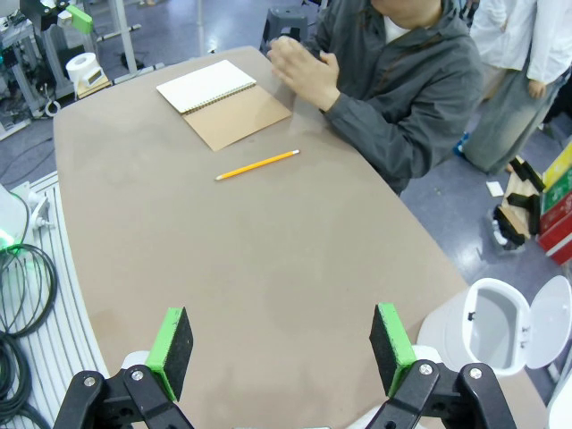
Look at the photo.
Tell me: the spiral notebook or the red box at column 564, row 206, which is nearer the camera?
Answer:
The spiral notebook
